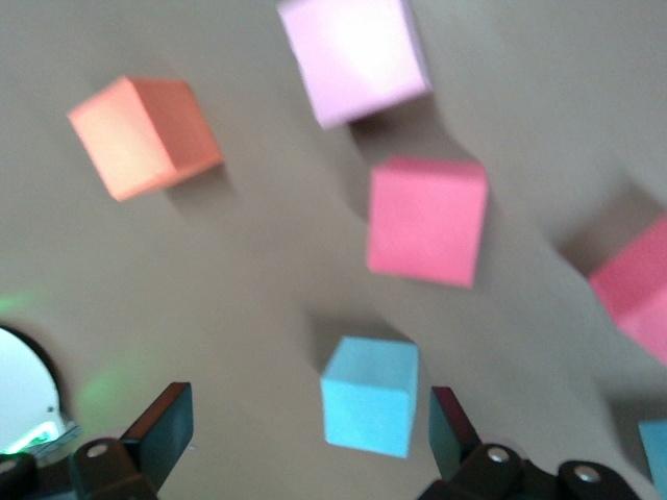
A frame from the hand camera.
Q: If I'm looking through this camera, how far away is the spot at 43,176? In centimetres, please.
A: around 37.2 centimetres
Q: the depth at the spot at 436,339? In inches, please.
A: around 12.4 inches
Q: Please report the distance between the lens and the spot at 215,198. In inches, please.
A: around 12.9 inches
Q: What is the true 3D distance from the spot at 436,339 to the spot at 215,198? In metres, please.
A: around 0.208 metres
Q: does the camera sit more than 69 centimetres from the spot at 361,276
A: no
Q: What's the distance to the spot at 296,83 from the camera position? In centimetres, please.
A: around 27.6 centimetres
